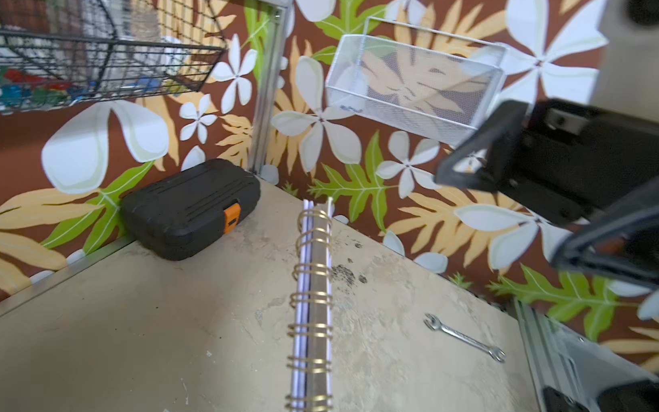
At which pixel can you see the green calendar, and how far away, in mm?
green calendar not visible
The orange latch is how far from the camera in mm? Leave out the unit.
470
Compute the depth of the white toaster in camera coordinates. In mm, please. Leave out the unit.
not in this picture
